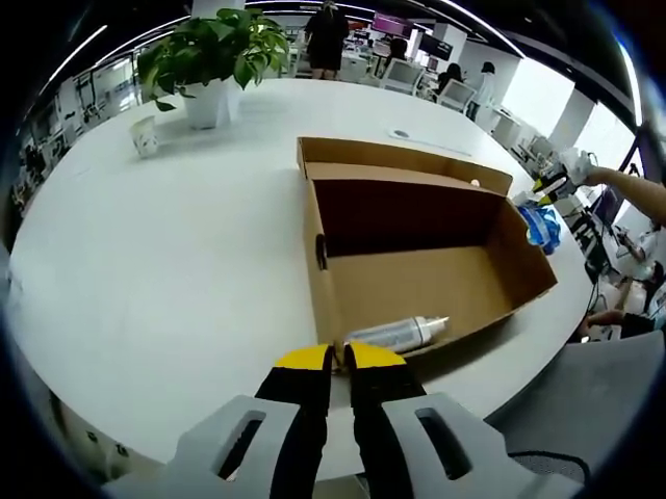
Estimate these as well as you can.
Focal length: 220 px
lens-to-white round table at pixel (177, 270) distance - 21 cm
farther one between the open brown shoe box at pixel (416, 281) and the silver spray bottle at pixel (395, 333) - The open brown shoe box
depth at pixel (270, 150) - 37 cm
